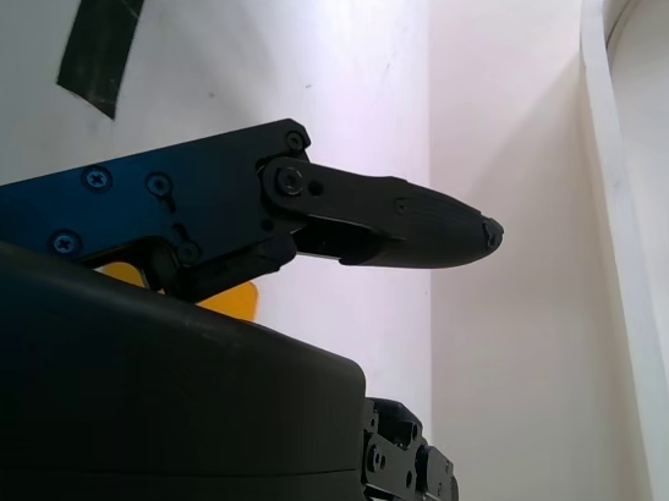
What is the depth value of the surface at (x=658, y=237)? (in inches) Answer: 29.4 inches
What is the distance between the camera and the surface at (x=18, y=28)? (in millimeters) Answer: 184 millimeters
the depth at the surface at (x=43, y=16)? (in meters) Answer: 0.193 meters
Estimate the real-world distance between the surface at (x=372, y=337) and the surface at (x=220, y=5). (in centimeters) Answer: 33.0 centimeters
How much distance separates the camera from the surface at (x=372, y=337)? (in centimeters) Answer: 49.3 centimeters
